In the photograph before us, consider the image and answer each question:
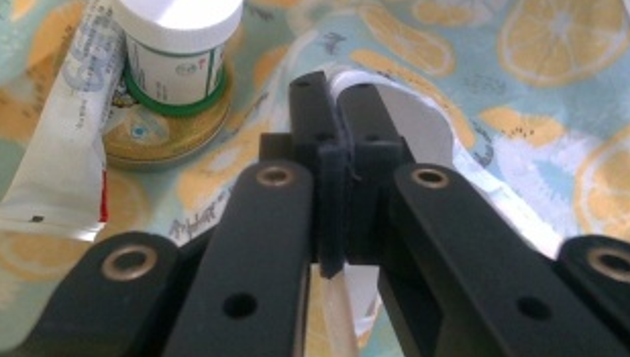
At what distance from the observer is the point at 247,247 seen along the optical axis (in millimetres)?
64

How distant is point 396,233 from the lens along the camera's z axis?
0.281ft

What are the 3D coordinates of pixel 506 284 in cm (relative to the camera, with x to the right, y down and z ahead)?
(2.4, 1.3, 5.8)

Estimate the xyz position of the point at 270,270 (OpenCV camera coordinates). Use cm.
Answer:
(-0.6, 1.2, 6.0)

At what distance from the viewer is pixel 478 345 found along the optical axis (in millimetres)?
55

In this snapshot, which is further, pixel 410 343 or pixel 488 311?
pixel 410 343

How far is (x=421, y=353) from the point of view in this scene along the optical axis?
2.94 inches

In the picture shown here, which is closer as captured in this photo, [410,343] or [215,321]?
[215,321]

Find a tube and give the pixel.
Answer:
(64,131)

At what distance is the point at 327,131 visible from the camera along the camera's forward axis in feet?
0.29

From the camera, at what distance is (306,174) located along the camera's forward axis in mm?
81

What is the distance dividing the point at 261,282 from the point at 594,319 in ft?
0.13

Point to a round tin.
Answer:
(172, 127)

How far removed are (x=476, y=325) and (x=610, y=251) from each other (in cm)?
2.8

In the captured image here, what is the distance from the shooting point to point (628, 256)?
66 mm

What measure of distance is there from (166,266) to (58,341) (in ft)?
0.05

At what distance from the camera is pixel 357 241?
93 mm

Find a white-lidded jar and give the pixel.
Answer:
(174, 17)
